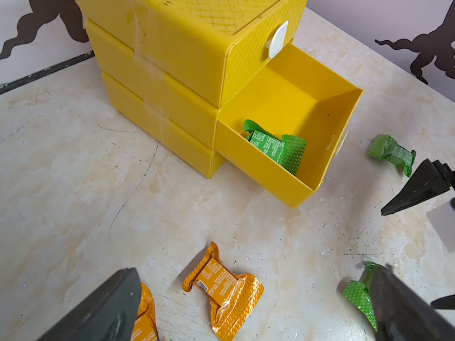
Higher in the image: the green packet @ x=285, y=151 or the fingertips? The green packet @ x=285, y=151 is higher in the image.
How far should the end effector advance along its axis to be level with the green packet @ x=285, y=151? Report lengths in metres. Looks like 0.213m.
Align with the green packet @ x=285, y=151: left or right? Confirmed: right.
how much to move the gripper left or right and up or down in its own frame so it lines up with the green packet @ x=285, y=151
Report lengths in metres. It's 0.045m to the right and 0.065m down.
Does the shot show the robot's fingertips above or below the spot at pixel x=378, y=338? The robot's fingertips appear above the spot at pixel x=378, y=338 in the shot.
